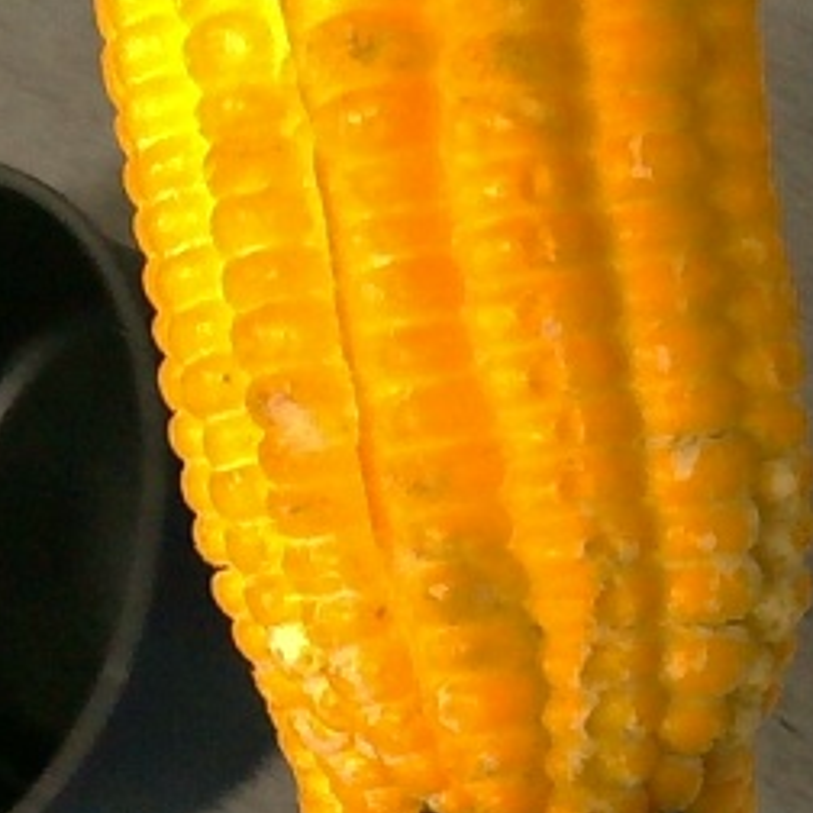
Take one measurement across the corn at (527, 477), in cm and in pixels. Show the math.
Actual size ≈ 4.5 cm
Opposite edges: (197, 522), (805, 441)
Size in pixels = √((805 − 197)² + (522 − 441)²) = 613 px
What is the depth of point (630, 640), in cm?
8.6
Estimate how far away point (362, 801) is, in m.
0.092
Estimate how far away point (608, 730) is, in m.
0.086
